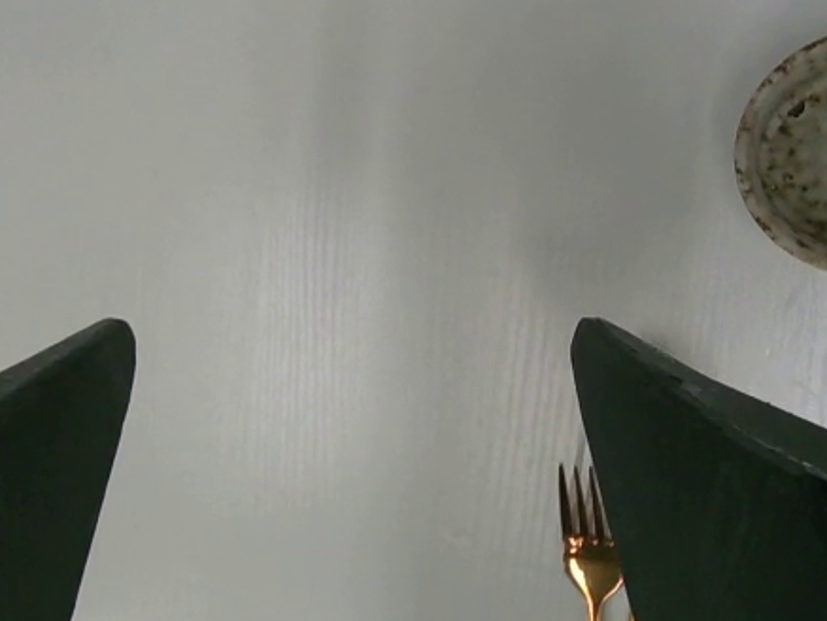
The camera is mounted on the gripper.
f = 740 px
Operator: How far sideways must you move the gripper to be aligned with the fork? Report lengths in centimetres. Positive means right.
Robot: 8.8
